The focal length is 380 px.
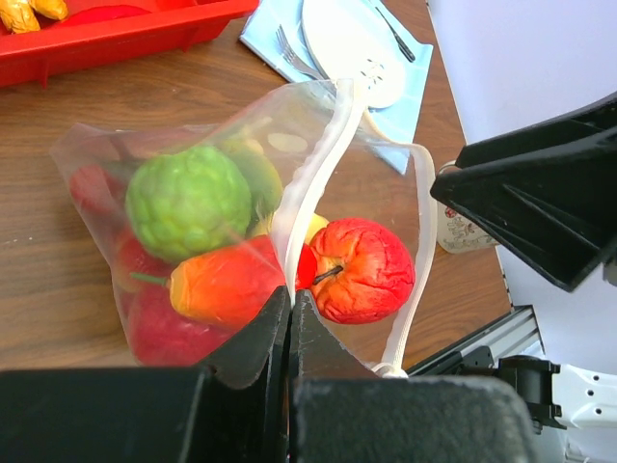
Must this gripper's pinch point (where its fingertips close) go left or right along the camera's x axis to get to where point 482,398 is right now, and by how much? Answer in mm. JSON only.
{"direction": "right", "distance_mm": 23}

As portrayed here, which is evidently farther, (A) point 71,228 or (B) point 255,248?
(A) point 71,228

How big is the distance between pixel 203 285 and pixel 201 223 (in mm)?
35

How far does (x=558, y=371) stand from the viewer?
1.449 feet

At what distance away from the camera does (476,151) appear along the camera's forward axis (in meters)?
0.226

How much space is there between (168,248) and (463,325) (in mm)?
539

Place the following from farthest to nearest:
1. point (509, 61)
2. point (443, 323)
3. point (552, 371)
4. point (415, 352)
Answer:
point (509, 61) → point (443, 323) → point (415, 352) → point (552, 371)

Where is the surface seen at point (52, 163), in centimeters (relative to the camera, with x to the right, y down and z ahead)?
(-22.4, -6.1, 31.8)

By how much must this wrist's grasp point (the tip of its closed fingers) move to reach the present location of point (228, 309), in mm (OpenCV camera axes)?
(-34, 12, 37)

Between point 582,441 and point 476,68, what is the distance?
0.753 meters

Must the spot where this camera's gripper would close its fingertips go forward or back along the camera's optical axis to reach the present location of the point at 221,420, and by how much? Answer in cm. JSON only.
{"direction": "back", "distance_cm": 10.4}

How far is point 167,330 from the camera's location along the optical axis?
0.208 meters

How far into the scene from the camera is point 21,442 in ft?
0.097

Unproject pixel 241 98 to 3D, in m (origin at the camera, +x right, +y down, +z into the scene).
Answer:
(-0.088, -0.162, 0.448)

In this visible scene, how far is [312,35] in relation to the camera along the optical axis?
528mm

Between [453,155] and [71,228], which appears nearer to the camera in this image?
[71,228]

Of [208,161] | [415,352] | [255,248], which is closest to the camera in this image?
[255,248]

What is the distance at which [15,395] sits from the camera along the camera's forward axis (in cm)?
3.2

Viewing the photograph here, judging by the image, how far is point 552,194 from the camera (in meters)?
0.166

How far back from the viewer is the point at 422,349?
1.788 ft

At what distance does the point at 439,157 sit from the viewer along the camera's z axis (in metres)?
0.677

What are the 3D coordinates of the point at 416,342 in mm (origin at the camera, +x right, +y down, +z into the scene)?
(147, 156, 541)

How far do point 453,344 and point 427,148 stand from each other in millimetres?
335

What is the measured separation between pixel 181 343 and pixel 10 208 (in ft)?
0.681

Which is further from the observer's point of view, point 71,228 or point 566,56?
point 566,56

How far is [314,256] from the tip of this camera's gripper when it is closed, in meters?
0.066

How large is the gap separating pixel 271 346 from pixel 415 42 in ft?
2.466
